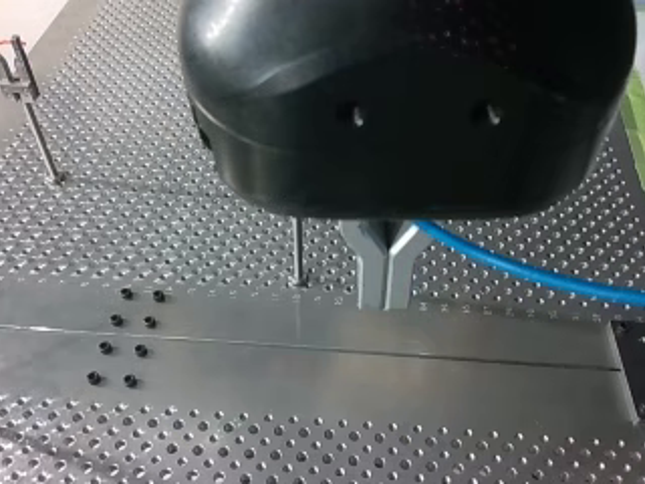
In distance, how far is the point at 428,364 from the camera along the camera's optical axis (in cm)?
52.7

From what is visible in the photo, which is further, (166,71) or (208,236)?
(166,71)

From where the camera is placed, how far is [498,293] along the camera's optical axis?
582 millimetres

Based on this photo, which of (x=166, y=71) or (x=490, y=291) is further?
(x=166, y=71)

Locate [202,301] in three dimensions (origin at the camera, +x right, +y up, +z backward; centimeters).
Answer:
(-11.2, -5.6, -57.3)

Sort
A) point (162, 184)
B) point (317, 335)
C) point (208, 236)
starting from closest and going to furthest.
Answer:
1. point (317, 335)
2. point (208, 236)
3. point (162, 184)

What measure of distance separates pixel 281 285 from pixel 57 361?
20.5 cm

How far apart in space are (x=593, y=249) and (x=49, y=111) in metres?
0.656

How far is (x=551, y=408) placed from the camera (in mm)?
499

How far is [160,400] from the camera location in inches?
19.76

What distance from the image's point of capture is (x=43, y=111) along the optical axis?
30.57 inches

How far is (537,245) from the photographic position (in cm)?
62.6

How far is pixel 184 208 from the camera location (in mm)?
659

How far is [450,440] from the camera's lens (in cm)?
47.8

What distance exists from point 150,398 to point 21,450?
3.92 inches

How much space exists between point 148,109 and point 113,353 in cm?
36.3

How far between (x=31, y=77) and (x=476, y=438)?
51.9 cm

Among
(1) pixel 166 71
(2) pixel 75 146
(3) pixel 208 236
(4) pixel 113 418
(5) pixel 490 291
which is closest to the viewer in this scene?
(4) pixel 113 418

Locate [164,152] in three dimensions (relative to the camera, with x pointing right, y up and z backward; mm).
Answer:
(-185, 105, -725)

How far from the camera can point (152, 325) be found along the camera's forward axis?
1.815 ft

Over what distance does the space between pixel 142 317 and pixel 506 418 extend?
1.081 ft

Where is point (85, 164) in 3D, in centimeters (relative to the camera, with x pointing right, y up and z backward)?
(-26.9, 8.8, -70.8)

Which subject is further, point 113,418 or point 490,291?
point 490,291
